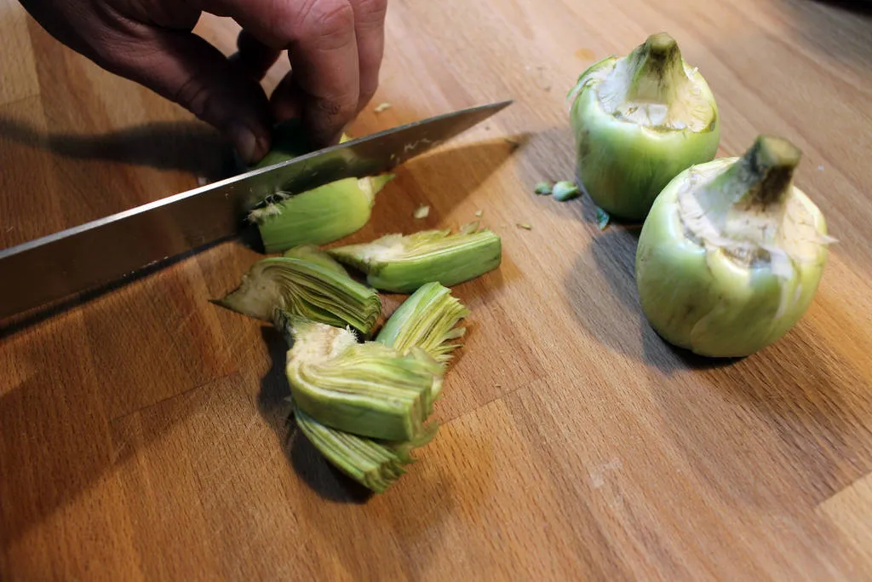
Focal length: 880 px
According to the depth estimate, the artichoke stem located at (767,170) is 282 mm from the camera.
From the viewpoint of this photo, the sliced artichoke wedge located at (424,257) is 346 mm away.
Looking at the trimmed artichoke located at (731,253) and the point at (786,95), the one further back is the point at (786,95).
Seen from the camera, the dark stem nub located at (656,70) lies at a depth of 331 mm.
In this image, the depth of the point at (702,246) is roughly 300 mm.
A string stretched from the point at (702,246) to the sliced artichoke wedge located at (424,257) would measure 106 mm.
